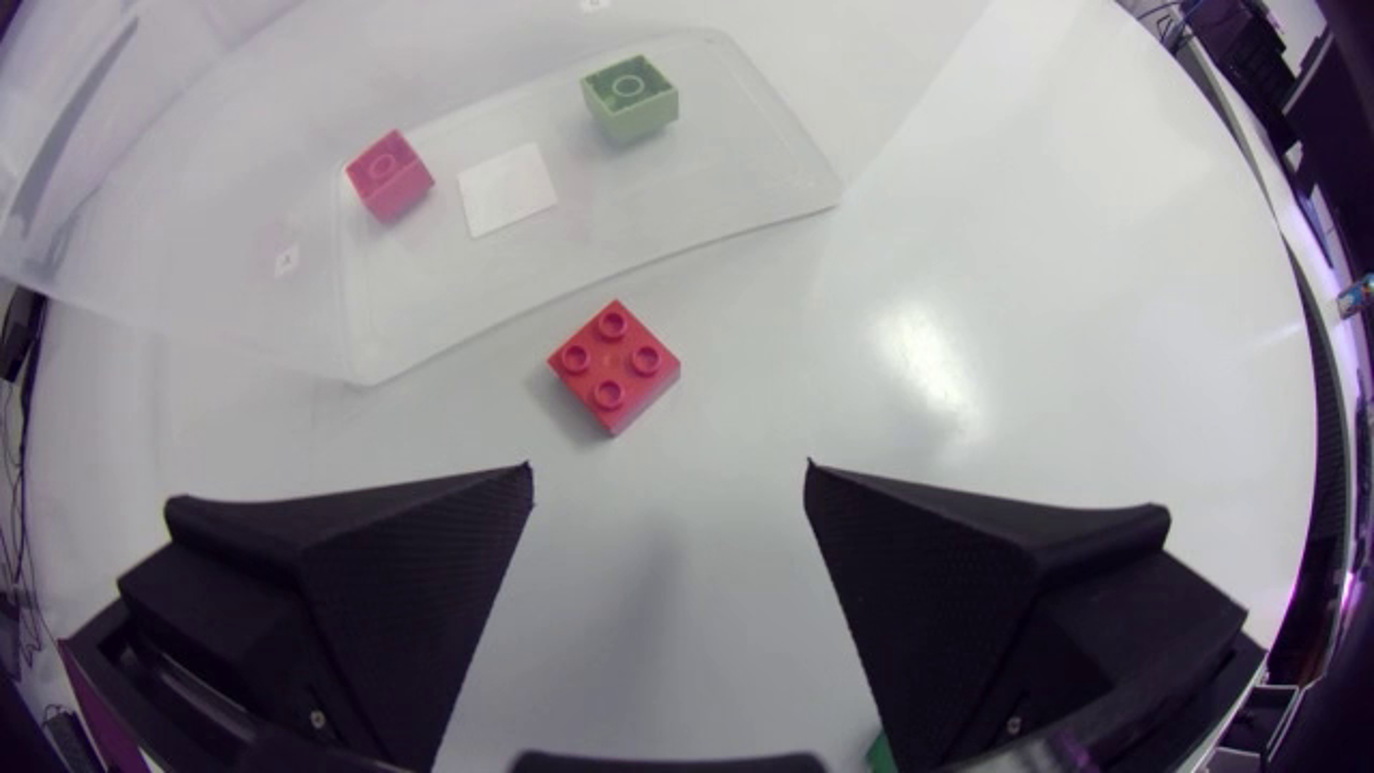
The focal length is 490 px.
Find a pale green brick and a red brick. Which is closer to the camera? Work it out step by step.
Pale green brick: at (630, 97), depth: about 18.7 cm
Red brick: at (617, 368), depth: about 15.6 cm
Depths: 15.6 < 18.7
Answer: red brick
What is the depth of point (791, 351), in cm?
17.7
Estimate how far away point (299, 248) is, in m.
0.199
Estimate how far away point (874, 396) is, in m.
0.171
